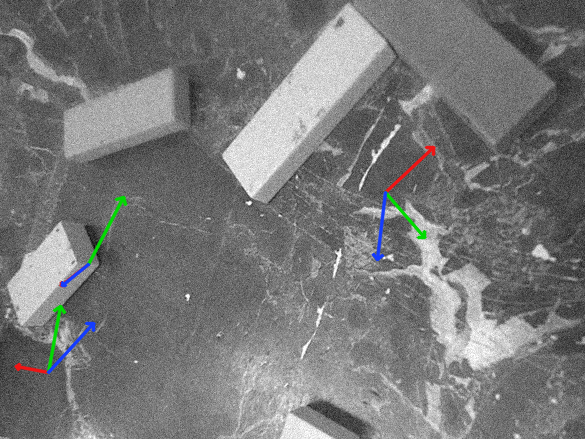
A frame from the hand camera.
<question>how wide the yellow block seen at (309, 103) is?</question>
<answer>1.3 inches</answer>
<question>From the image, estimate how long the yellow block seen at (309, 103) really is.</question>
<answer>3.5 inches</answer>
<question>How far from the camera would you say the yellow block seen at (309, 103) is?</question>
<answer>8.5 inches</answer>
